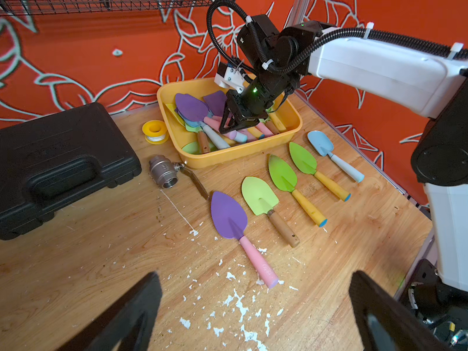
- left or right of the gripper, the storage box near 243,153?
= left
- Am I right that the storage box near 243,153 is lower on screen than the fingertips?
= No.
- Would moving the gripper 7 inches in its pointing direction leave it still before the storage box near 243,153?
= Yes.
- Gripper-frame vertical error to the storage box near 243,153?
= 4.0 inches down.
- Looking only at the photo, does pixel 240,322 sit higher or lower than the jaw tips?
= Lower.
